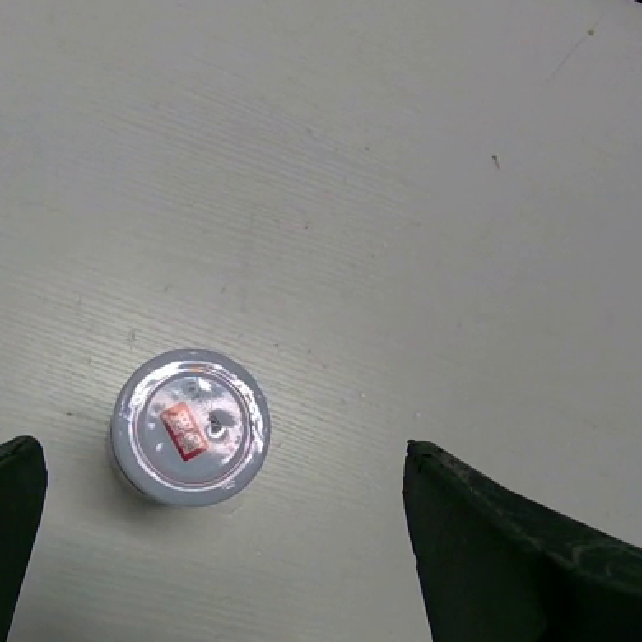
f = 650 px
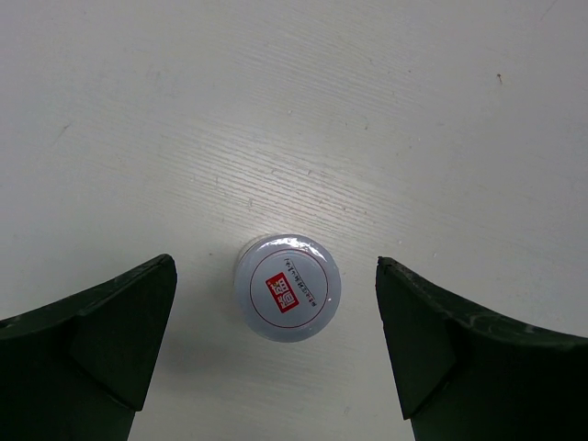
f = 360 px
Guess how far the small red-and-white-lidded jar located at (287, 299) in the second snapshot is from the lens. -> 20.2 centimeters
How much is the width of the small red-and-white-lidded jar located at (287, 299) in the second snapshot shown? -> 6.0 centimeters
